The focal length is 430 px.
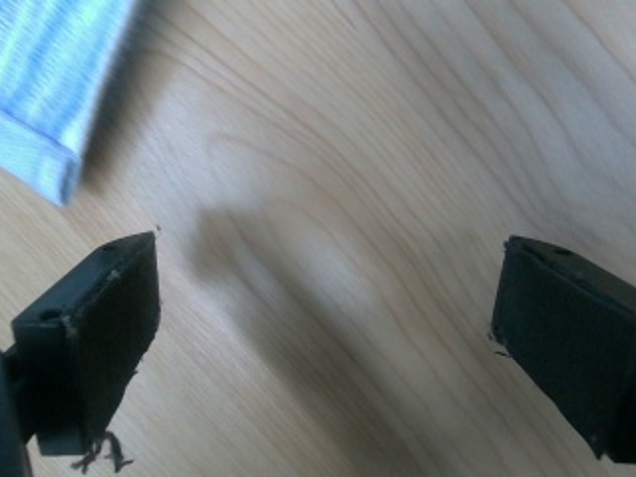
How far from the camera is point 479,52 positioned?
10.8 centimetres

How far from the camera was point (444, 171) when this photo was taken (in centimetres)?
11.4

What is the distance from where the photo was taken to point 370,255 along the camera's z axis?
119 mm

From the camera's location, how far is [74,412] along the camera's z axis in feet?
0.20

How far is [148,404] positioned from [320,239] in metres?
0.07

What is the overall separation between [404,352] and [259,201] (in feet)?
0.19

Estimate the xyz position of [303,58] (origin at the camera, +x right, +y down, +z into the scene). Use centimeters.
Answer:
(-0.4, -4.6, 11.0)

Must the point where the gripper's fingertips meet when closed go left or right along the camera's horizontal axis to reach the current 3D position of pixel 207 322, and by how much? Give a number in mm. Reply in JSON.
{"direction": "left", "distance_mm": 32}

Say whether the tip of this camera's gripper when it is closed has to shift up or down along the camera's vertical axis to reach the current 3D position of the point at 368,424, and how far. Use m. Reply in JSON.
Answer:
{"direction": "down", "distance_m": 0.048}

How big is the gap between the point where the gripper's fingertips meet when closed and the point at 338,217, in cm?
1.4

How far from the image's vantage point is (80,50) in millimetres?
108

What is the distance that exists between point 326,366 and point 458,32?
0.09 m

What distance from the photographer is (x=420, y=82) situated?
0.360ft

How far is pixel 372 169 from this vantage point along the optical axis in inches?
4.51

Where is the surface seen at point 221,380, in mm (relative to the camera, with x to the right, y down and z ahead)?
(-29, 43, 127)

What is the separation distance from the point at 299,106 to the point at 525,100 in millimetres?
56

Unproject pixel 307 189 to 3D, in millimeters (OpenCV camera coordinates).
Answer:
(-3, -13, 116)

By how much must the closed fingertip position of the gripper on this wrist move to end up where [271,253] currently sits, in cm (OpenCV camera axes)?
(-1.3, -0.2, 0.7)

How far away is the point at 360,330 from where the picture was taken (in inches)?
4.86

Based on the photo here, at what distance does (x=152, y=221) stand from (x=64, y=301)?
5.8 centimetres

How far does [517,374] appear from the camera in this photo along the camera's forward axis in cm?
12.4

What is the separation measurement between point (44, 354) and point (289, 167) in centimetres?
7.4
